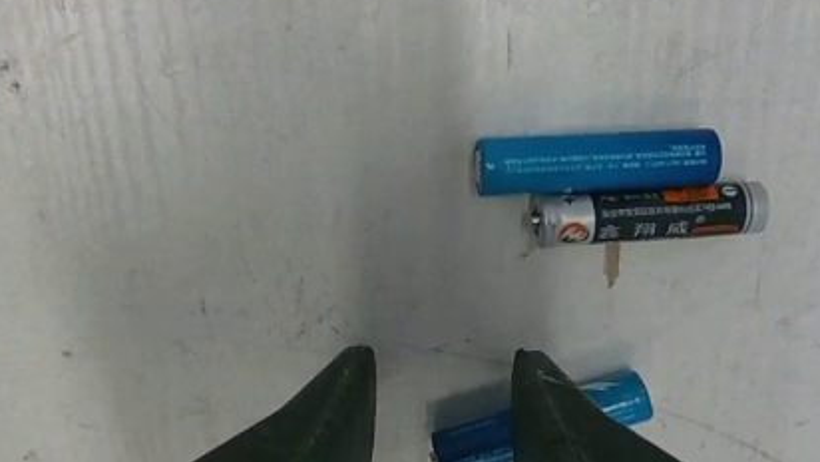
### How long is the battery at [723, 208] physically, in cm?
4.3cm

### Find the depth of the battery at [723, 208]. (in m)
0.139m

